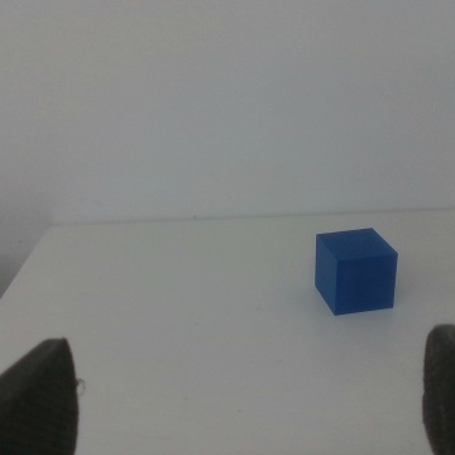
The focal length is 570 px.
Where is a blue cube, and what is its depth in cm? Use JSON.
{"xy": [355, 257], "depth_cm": 44.6}
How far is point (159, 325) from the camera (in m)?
0.465
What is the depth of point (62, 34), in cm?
56.4
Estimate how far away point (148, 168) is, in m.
0.625
